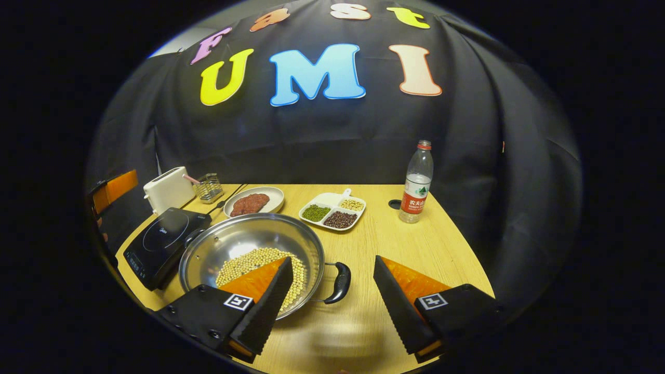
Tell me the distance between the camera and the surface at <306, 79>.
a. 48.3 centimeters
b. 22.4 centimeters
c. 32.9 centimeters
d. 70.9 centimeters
a
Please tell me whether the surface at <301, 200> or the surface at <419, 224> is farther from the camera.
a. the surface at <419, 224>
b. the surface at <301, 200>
b
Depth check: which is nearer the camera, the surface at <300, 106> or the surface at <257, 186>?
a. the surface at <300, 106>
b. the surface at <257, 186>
a
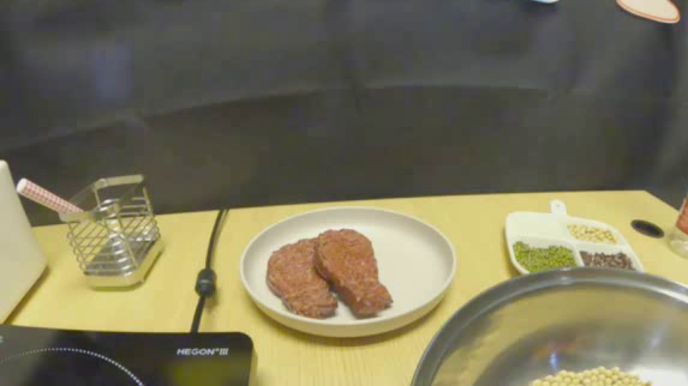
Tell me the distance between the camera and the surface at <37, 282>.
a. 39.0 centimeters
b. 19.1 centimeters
a
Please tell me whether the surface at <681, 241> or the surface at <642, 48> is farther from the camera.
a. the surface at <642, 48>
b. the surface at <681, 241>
a
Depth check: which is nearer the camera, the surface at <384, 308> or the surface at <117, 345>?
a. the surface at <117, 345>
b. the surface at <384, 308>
a
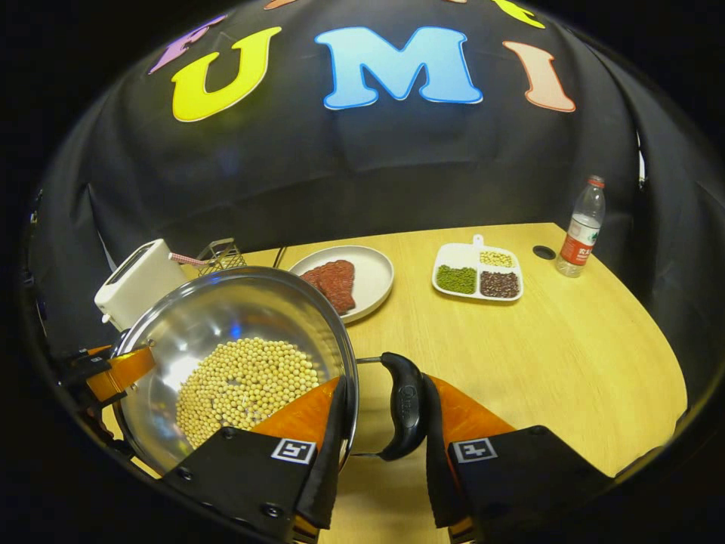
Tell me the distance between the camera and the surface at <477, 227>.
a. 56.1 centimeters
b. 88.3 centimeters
a
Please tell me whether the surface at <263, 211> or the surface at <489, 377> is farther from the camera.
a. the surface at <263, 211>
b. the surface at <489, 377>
a
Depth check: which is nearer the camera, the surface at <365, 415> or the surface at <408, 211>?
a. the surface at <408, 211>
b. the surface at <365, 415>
b
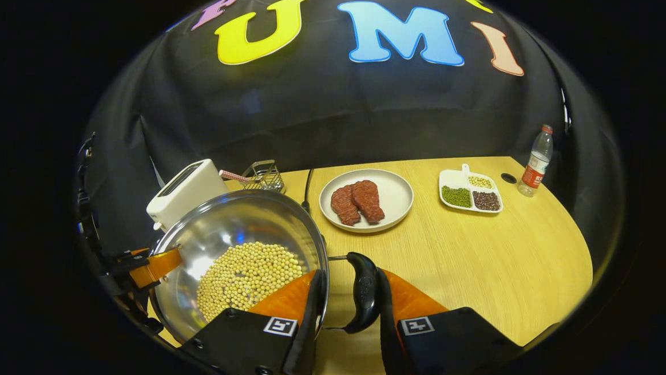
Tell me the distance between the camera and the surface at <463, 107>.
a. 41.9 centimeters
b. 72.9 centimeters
a
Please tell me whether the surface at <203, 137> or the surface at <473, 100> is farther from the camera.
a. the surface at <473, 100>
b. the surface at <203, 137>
b
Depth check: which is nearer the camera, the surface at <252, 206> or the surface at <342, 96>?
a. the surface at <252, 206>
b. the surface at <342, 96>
a
